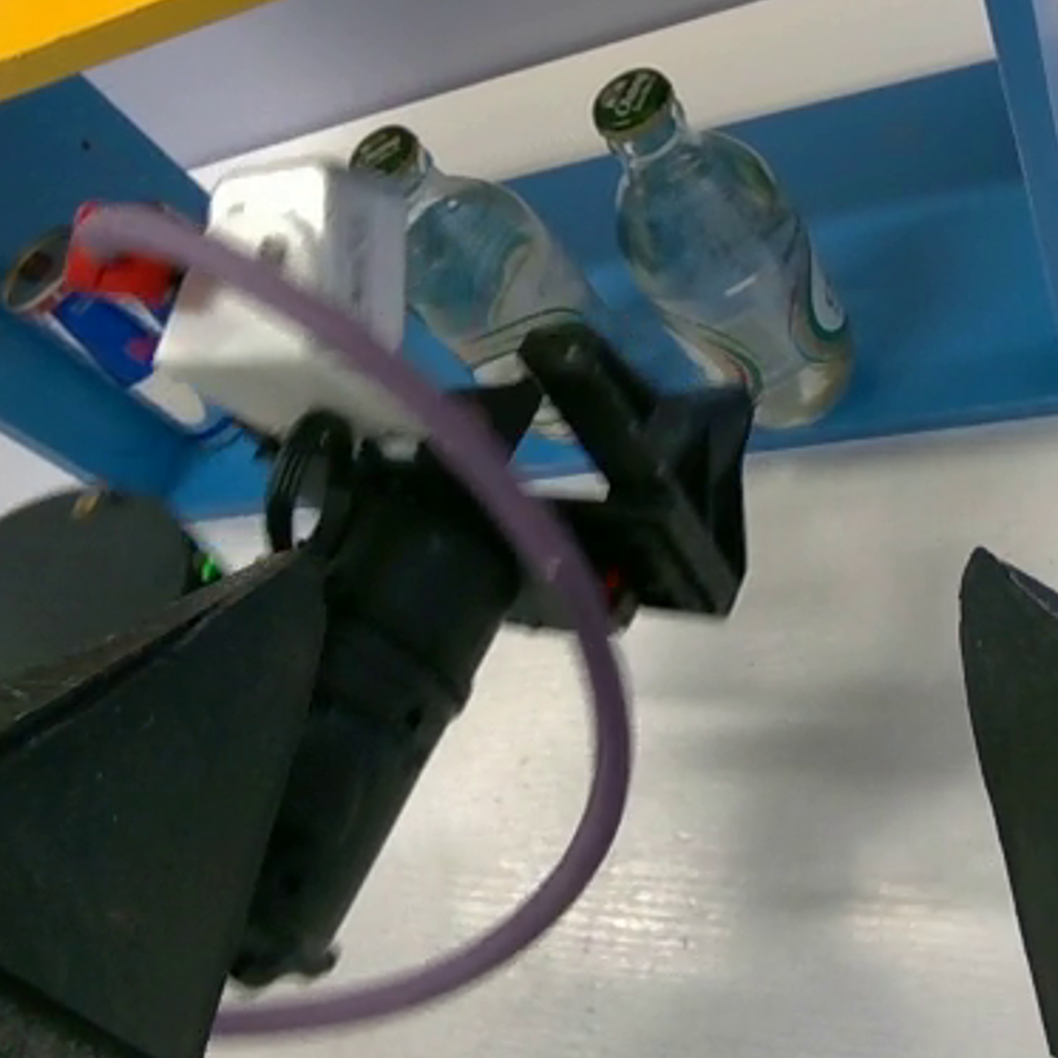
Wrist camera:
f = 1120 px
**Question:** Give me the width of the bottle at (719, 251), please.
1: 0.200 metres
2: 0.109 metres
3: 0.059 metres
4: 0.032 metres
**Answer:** 3: 0.059 metres

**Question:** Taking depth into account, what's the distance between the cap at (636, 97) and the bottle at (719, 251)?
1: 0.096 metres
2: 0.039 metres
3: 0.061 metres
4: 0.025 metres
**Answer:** 3: 0.061 metres

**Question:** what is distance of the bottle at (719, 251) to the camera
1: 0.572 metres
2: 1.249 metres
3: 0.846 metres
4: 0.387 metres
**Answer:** 4: 0.387 metres

